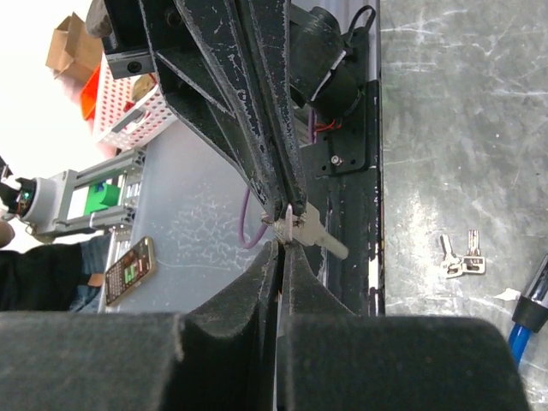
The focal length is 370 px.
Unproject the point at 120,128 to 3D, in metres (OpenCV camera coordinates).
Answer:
(-0.280, -0.142, 0.696)

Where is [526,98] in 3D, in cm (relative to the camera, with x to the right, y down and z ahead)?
(23.7, -10.1, 33.1)

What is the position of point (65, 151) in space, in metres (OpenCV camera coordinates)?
(-1.173, -0.308, 2.160)

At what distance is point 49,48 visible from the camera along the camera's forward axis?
2.295 metres

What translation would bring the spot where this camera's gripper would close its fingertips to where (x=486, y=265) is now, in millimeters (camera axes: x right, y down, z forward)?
(185, 36, 168)

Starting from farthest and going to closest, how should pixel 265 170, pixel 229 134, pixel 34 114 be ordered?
pixel 34 114
pixel 229 134
pixel 265 170

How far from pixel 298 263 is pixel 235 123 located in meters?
0.060

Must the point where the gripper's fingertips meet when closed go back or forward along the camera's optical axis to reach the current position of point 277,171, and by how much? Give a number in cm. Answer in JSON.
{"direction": "back", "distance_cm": 2.3}

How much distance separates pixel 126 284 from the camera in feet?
2.202

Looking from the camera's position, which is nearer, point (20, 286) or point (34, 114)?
point (20, 286)

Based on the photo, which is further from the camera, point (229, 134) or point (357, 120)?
point (357, 120)

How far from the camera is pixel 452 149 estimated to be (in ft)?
1.196

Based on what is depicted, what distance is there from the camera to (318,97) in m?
0.417

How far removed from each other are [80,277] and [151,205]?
16.59 inches

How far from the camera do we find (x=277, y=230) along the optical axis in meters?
0.135

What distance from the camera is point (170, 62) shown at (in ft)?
0.471

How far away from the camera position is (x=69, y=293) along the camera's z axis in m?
0.942

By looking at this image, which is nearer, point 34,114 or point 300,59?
point 300,59

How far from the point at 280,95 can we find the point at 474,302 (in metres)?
0.288

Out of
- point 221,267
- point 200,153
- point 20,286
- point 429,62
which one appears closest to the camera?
point 429,62

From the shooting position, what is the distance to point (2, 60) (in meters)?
2.127

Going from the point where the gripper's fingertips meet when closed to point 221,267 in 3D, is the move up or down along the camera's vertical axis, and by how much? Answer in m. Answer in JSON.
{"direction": "down", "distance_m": 0.071}

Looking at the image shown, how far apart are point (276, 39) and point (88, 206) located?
86.4 centimetres

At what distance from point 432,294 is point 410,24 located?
32.0 cm

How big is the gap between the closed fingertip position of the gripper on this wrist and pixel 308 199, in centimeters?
31.9

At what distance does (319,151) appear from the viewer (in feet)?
1.536

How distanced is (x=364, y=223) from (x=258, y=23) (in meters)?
0.319
